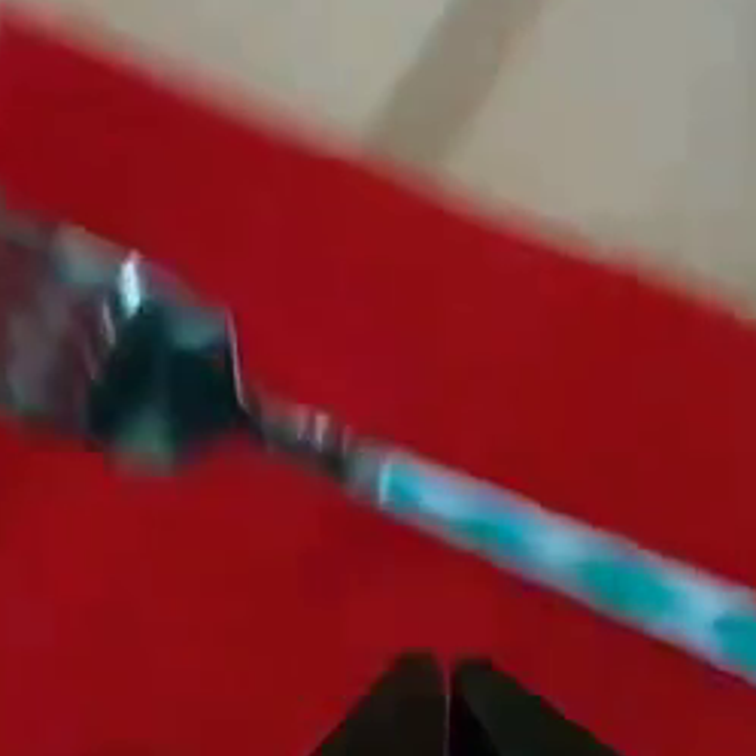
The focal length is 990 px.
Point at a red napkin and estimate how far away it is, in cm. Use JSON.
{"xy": [98, 633], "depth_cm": 16.8}
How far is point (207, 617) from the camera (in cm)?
17.3
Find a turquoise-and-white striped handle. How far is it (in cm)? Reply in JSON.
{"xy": [715, 617], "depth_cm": 20.9}
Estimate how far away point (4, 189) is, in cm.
14.7
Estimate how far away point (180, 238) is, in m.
0.156
